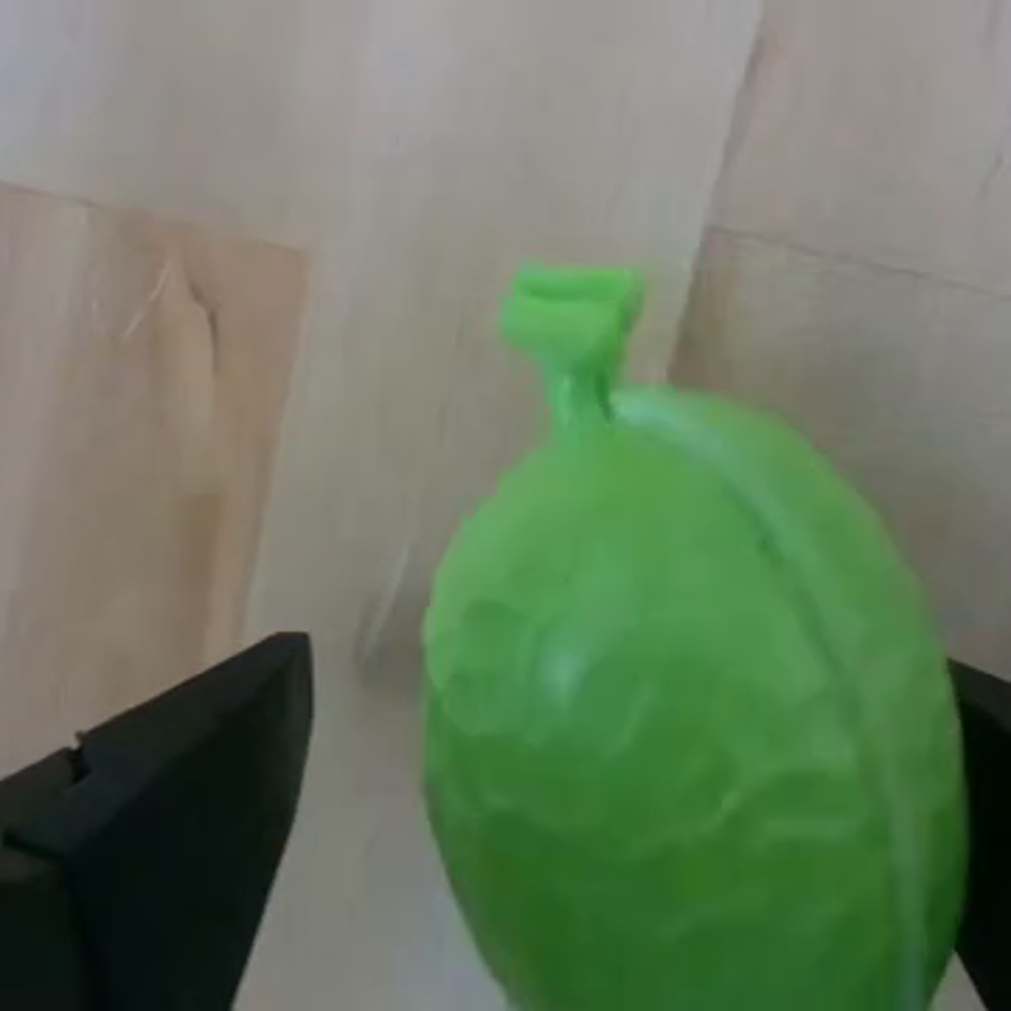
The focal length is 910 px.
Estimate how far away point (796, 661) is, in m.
0.066
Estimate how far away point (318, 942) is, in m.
0.115
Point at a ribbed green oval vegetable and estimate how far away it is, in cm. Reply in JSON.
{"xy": [700, 782], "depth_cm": 6.6}
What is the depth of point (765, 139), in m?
0.094
